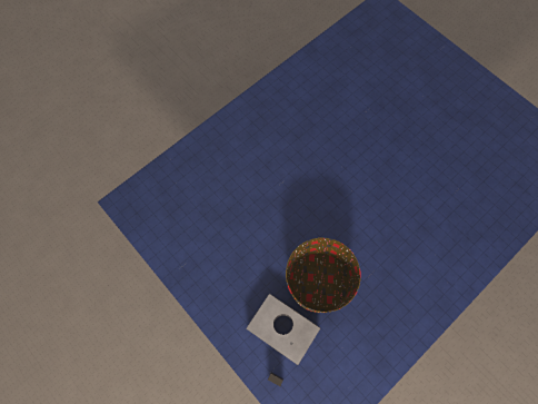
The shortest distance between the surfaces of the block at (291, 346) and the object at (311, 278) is 1.8 centimeters.
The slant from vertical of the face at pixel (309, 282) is 90 deg.
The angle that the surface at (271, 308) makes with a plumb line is 89 deg.
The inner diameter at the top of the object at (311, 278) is 16.9 centimeters.
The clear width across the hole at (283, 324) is 4.8 centimeters.
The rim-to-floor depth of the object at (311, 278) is 11.6 centimeters.
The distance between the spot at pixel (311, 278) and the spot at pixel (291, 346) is 18.0 centimeters.
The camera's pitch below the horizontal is 70 deg.
